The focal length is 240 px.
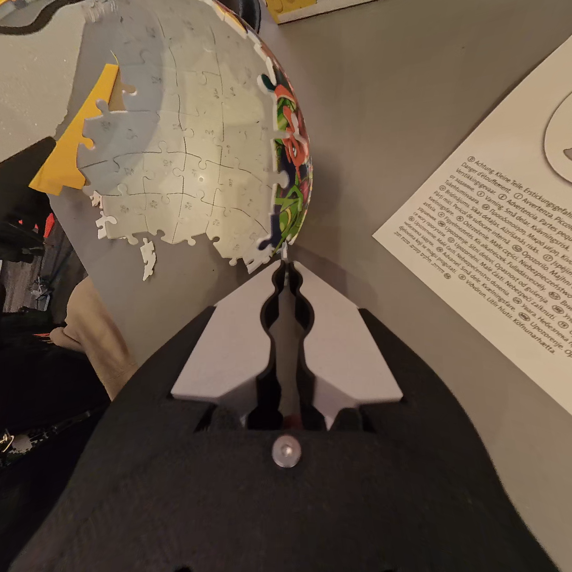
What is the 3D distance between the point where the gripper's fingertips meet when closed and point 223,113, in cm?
10.5

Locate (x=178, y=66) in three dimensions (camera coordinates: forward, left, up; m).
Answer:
(0.131, 0.059, 0.120)

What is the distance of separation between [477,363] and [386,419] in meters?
0.079

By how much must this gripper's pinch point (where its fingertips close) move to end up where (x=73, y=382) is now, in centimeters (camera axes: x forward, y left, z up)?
(12.4, 24.6, -12.6)

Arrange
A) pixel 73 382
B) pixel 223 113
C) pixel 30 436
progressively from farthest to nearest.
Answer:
1. pixel 73 382
2. pixel 30 436
3. pixel 223 113

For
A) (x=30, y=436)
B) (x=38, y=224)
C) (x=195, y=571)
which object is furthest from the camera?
(x=38, y=224)

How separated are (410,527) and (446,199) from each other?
0.420 ft

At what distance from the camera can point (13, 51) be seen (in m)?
0.073

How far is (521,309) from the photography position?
10.1cm

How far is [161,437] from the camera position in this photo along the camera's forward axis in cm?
5.5

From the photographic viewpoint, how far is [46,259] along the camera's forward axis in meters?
2.777

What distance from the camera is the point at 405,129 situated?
0.428 feet

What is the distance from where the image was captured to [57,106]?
0.277 ft

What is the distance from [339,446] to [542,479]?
11.0 centimetres

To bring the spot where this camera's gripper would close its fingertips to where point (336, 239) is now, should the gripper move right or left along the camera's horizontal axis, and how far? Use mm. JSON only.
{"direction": "right", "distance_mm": 31}

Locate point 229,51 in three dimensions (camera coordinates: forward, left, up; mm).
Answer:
(119, 28, 116)

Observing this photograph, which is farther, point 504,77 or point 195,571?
point 504,77

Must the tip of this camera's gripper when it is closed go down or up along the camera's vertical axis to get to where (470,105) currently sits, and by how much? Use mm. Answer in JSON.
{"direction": "up", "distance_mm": 72}

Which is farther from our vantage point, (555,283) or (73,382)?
(73,382)

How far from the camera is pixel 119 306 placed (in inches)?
11.87

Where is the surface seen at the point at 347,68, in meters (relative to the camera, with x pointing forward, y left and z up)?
(0.151, -0.039, 0.137)

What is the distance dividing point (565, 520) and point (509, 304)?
8.3 centimetres

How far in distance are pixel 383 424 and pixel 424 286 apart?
0.085 m

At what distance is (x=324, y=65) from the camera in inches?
6.31

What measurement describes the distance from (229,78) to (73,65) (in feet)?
0.256

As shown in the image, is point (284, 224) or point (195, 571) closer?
point (195, 571)

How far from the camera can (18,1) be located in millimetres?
75
